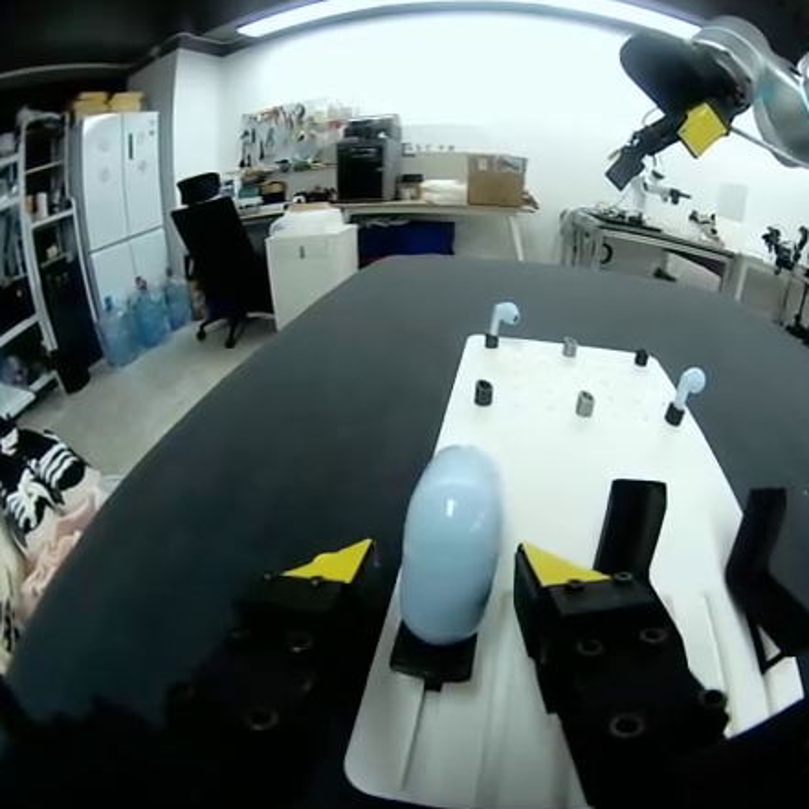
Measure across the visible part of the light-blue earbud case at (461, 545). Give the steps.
Actual size ≈ 2.3 cm
Edge pixels: (402, 540), (501, 550)
Size in the image = sqrt((501 - 402)^2 + (550 - 540)^2) = 100 px
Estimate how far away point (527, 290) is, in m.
0.462
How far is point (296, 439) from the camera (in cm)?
20.7
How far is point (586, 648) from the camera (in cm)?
6.2
